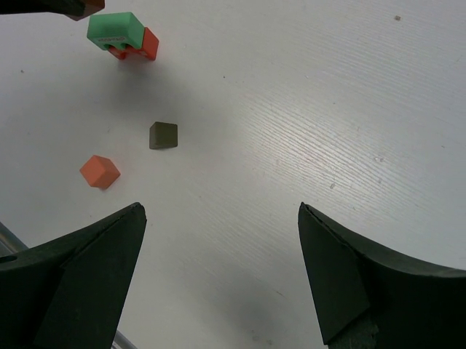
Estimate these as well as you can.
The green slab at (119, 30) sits 290mm from the gripper's fingertips.
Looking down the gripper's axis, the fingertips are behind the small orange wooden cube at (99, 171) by 146mm.
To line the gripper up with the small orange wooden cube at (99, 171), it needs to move 160mm left.
